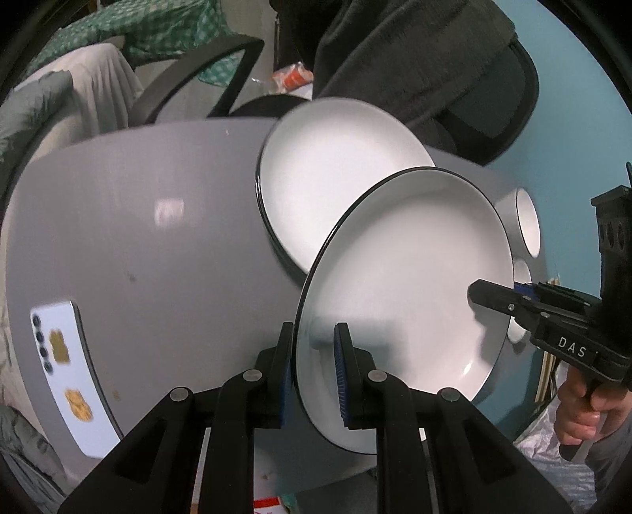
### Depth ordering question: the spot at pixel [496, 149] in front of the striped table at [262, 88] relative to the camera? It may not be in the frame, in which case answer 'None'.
None

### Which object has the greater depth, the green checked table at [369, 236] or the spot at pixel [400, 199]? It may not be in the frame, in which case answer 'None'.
None

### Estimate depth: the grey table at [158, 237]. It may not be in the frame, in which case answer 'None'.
6.0 in.

